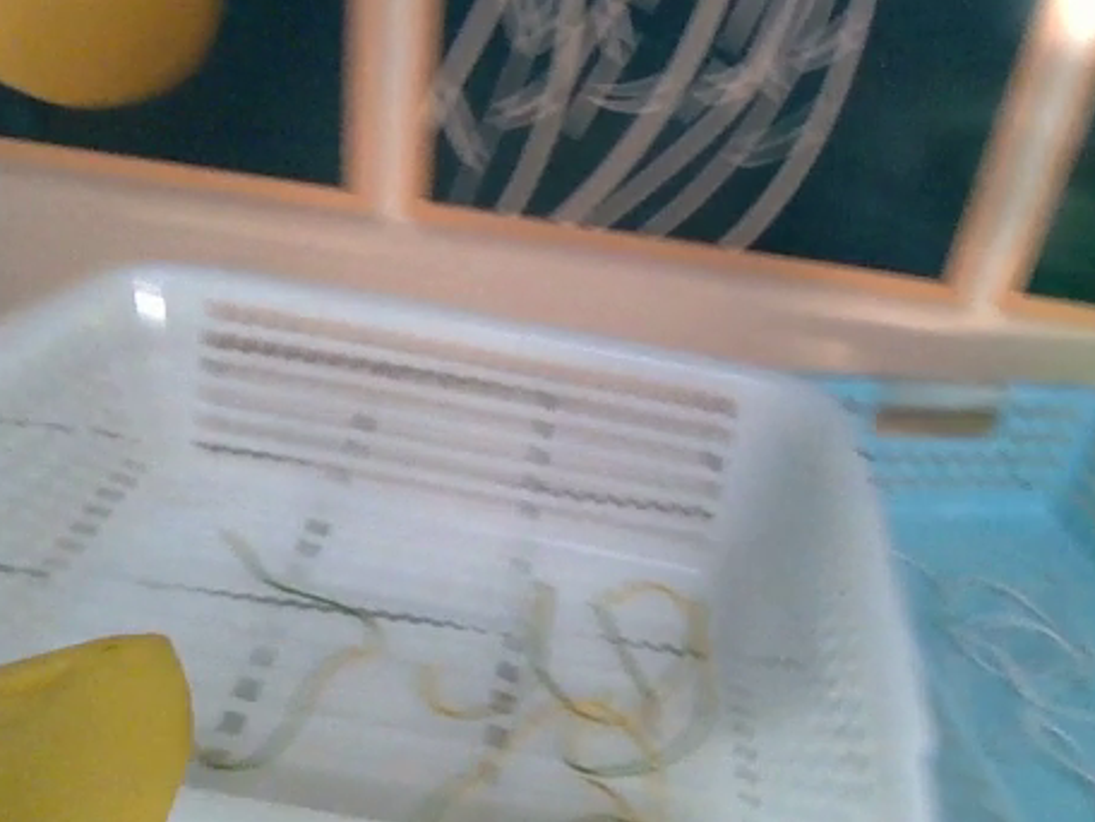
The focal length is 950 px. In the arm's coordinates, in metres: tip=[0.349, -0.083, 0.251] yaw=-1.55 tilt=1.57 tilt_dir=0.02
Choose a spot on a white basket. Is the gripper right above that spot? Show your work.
White basket: pixel (851, 554)
Where the gripper would land: below the picture
Gap right in the picture: about 0.098 m
Gap up in the picture: about 0.205 m
Picture right, in the arm's axes = (cos(yaw), sin(yaw)) = (cos(-1.55), sin(-1.55)) = (0.021, -1.000)
Picture up, in the arm's axes = (-sin(yaw), cos(yaw)) = (1.000, 0.021)
Move = gap right * picture right + gap up * picture up = 0.098 * (0.021, -1.000) + 0.205 * (1.000, 0.021) = (0.207, -0.094) m
Goal = tip + move = (0.349, -0.083) + (0.207, -0.094) = (0.556, -0.177) m
Length of the move = sqrt(0.207^2 + (-0.094)^2) = 0.227 m
Lined up (within 0.02 m)? 0.227 >= 0.02, so no
